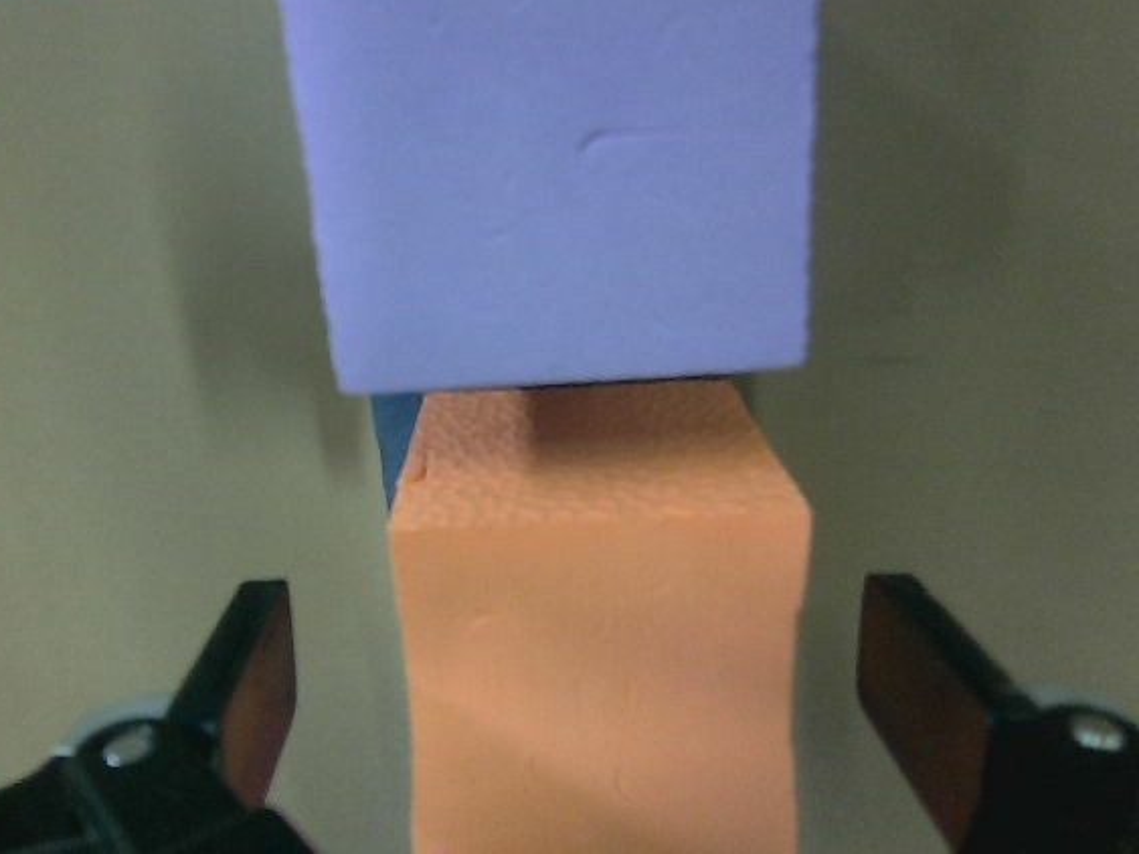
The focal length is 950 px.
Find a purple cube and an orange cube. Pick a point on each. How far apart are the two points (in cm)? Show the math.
Purple cube: pixel (553, 126), depth ≈ 10.6 cm
Orange cube: pixel (603, 652), depth ≈ 12.7 cm
Gap in the image plane ≈ 6.6 cm
Depth gap = 12.7 - 10.6 = 2.1 cm
Total distance = √(gap in the image plane² + depth gap²) = √(6.6² + 2.1²) = 6.9 cm
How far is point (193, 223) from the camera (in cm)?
17.7
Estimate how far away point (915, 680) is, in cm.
12.4
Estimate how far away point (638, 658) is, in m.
0.127
